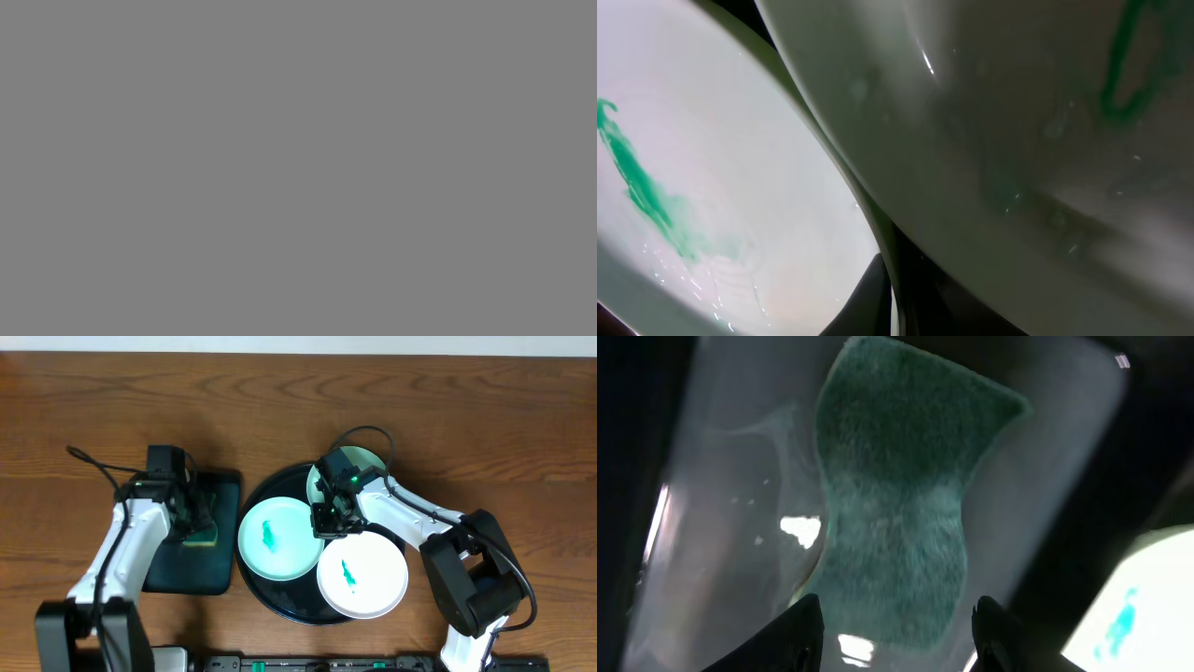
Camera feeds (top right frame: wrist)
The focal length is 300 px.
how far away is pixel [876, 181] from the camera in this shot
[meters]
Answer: 0.080 m
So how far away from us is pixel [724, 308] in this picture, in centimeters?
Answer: 15.7 cm
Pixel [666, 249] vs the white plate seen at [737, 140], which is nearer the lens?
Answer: The white plate seen at [737, 140]
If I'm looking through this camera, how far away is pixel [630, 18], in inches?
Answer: 3.2 in
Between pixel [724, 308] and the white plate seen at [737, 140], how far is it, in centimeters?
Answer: 11.4 cm
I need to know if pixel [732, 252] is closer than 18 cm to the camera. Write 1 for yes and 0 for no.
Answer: 1
